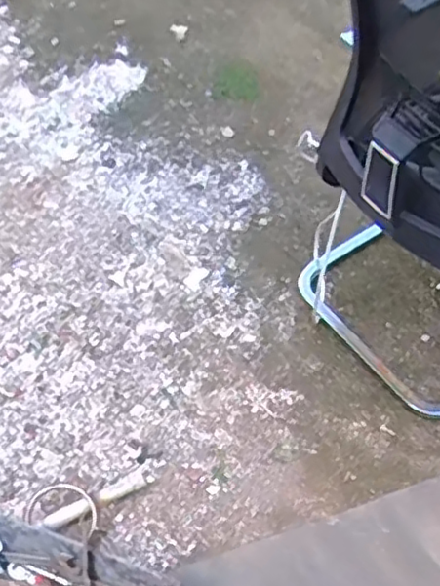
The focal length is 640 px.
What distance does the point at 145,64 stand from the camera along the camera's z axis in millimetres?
2270

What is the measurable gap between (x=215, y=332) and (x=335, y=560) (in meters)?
0.609

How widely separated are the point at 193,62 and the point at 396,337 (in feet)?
4.105

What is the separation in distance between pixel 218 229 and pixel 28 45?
989 mm

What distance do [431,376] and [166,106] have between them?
1193mm

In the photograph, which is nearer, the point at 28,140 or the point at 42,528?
the point at 42,528

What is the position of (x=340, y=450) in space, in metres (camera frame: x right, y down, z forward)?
(0.261, 0.345, 1.365)

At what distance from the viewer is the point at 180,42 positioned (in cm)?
238.4

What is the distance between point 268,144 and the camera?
2045mm

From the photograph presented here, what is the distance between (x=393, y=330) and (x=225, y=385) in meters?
0.429

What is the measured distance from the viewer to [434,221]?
3.777 feet

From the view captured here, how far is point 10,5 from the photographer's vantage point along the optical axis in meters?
2.529

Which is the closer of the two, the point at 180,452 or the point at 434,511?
the point at 434,511

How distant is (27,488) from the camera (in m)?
1.407

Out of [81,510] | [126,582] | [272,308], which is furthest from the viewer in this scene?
[272,308]

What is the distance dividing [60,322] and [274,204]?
666 millimetres

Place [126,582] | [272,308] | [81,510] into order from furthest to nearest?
[272,308]
[81,510]
[126,582]

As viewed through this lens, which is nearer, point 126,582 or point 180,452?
point 126,582

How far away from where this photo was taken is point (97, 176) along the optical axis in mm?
1993

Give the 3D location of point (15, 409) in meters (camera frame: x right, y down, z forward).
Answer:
(-0.466, 0.273, 1.533)

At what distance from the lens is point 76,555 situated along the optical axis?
122.5 cm

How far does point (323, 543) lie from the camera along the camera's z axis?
4.032 ft
